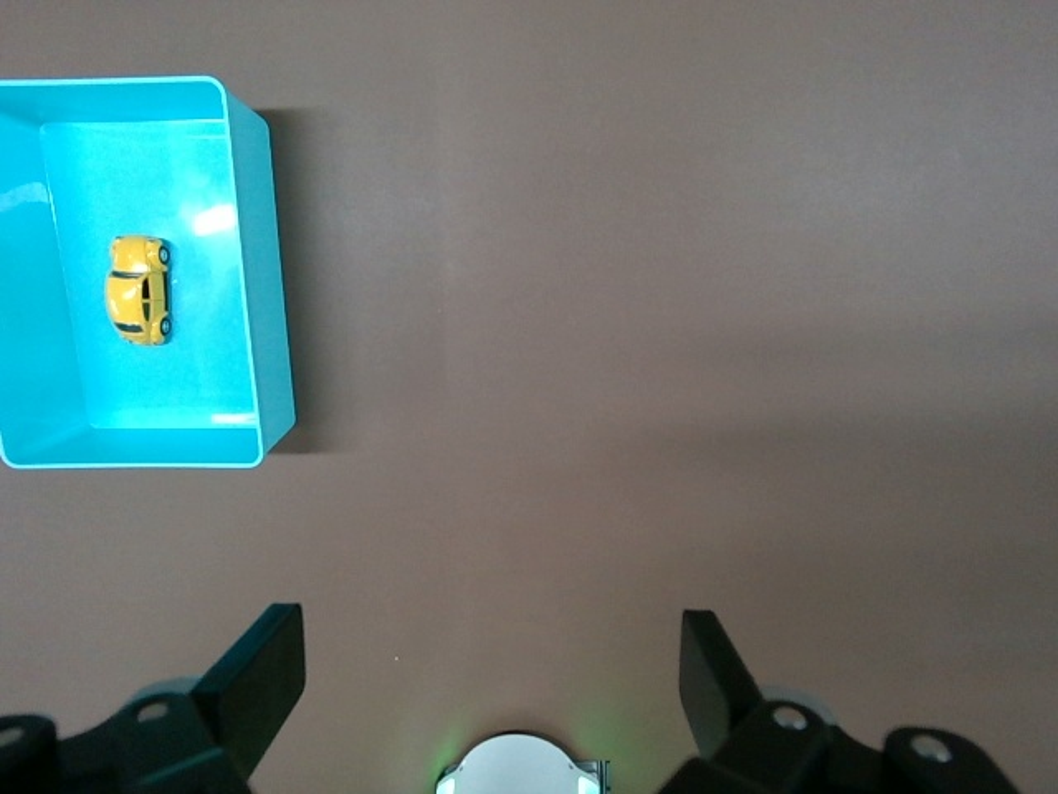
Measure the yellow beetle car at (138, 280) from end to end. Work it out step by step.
Physical span ≈ 10.3 cm
Opposite edges: (138, 235), (138, 343)
Span in the image = 343 - 235 = 108 px
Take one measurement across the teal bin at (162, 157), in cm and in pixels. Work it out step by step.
Physical span ≈ 33.0 cm
Opposite edges: (143, 78), (147, 466)
Span in the image = √((147 - 143)² + (466 - 78)²) = 388 px
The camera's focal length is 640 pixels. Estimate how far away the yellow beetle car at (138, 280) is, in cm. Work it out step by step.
Distance = focal length × physical span / span in the image = 640 × 10.3 / 108 = 61.0 cm
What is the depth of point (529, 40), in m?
0.581
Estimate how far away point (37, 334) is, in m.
0.608
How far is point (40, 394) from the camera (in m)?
0.609
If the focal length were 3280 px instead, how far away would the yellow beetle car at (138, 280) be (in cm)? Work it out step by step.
Distance = focal length × physical span / span in the image = 3280 × 10.3 / 108 = 312.8 cm
